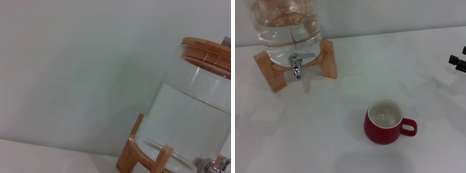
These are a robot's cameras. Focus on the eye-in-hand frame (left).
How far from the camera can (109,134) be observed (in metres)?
0.540

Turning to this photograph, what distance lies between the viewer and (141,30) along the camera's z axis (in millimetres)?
479

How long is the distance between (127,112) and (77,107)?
12.6 cm

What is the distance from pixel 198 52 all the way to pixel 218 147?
0.163m

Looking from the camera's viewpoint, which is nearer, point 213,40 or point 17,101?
point 17,101

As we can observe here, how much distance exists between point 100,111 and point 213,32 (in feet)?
1.116

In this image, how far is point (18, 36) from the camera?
400mm

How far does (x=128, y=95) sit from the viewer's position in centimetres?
52.3

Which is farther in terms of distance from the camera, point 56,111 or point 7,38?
point 56,111

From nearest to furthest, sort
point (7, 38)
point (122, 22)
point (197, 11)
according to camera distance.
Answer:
point (7, 38)
point (122, 22)
point (197, 11)

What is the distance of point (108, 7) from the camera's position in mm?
440

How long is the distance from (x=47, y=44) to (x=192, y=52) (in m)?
0.263

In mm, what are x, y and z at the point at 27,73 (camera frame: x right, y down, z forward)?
(-165, -26, 426)

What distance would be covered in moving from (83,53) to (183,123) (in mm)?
236

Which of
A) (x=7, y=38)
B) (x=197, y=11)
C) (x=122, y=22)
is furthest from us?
(x=197, y=11)

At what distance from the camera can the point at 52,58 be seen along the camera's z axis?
433 millimetres

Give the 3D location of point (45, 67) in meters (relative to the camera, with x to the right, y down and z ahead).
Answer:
(-0.133, -0.039, 0.434)

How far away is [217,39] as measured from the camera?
56.0cm

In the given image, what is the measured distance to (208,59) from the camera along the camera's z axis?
343mm

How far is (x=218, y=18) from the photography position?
1.777 feet

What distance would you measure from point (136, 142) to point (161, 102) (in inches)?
3.48

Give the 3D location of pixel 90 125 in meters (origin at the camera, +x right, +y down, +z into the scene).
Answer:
(-0.052, 0.087, 0.511)
